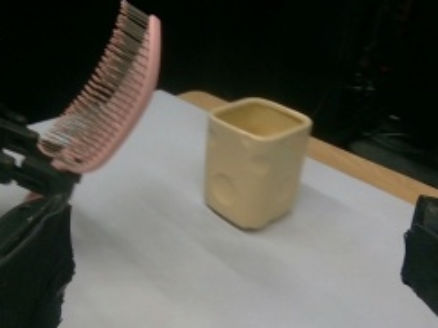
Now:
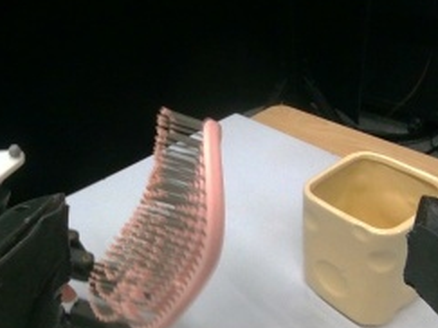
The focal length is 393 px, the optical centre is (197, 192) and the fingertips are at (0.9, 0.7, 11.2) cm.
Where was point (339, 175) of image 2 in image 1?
[238, 113]
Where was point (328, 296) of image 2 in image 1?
[221, 207]
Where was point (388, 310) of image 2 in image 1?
[264, 215]
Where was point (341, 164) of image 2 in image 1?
[239, 104]
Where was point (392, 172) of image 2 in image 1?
[276, 114]
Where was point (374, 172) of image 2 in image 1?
[263, 115]
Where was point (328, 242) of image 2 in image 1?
[224, 155]
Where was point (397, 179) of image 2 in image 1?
[279, 120]
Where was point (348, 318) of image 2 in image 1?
[235, 225]
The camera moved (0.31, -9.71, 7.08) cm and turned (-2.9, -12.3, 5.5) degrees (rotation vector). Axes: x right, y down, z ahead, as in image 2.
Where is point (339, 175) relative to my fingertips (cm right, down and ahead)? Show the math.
Match in image 1: (238, 113)
Lens distortion: small
With the camera's turn undone = (238, 113) rotated by (2.9, 12.3, -5.5) degrees = (318, 80)
Parallax in y = 80 − 175 = -95 px
Pixels from centre = 80 − 192 = -112 px
Depth = (focal length × move down − pixels from centre × move ahead) ÷ parallax = (393 × (-9.71) − (-112) × 7.08) ÷ (-95) = (-3816.03 − (-792.96)) ÷ (-95) = -3023.07 ÷ (-95) = 31.8 cm
Right of the camera = (x − centre x) × depth ÷ focal length = (339 − 197) × 31.8 ÷ 393 = 11.5 cm
Down from the camera = (y − centre y) × depth ÷ focal length = (175 − 192) × 31.8 ÷ 393 = -1.4 cm
From the fingertips = (right, down, depth) − fingertips = (11.5, -1.4, 31.8) − (0.9, 0.7, 11.2) = (10.6, -2.1, 20.6) cm
Would the fingertips close on that exact spot? no
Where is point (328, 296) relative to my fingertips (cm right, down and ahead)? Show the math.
Match in image 1: (221, 207)
Lens distortion: small
With the camera's turn undone = (221, 207) rotated by (2.9, 12.3, -5.5) degrees = (308, 181)
Parallax in y = 181 − 296 = -115 px
Pixels from centre = 181 − 192 = -11 px
Depth = (focal length × move down − pixels from centre × move ahead) ÷ parallax = (393 × (-9.71) − (-11) × 7.08) ÷ (-115) = (-3816.03 − (-77.88)) ÷ (-115) = -3738.15 ÷ (-115) = 32.5 cm
Right of the camera = (x − centre x) × depth ÷ focal length = (328 − 197) × 32.5 ÷ 393 = 10.8 cm
Down from the camera = (y − centre y) × depth ÷ focal length = (296 − 192) × 32.5 ÷ 393 = 8.6 cm
From the fingertips = (right, down, depth) − fingertips = (10.8, 8.6, 32.5) − (0.9, 0.7, 11.2) = (9.9, 7.9, 21.3) cm
Would the fingertips close on that exact spot? no
